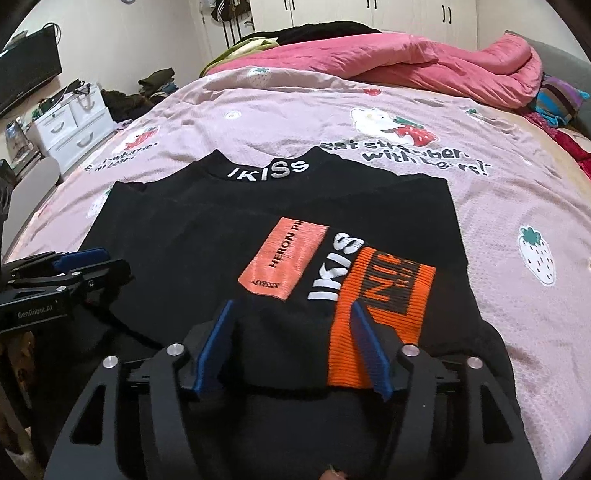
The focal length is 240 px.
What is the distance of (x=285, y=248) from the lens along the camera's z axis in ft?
0.56

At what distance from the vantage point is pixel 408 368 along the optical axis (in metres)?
0.06

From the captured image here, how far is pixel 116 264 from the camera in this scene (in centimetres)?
14.2

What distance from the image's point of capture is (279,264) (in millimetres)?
163

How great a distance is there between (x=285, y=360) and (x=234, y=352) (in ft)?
0.10

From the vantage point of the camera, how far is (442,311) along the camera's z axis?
124 millimetres

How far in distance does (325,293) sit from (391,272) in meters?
0.04

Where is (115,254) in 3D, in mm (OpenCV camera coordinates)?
(-177, 14, 182)

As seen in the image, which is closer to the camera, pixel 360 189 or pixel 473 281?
pixel 473 281

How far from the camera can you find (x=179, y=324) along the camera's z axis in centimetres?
13.1

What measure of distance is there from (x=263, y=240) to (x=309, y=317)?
0.07 meters

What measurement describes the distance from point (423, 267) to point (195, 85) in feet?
2.29

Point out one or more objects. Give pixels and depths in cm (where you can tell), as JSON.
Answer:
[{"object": "dark screen", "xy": [23, 78]}, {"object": "orange cuff", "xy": [386, 292], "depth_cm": 12.8}]

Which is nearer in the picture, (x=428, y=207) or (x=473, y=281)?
(x=473, y=281)

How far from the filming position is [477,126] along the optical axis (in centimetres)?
34.3

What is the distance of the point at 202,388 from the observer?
0.06m

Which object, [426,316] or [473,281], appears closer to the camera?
[426,316]

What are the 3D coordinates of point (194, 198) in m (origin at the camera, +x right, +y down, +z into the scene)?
(-0.107, -0.044, 0.231)
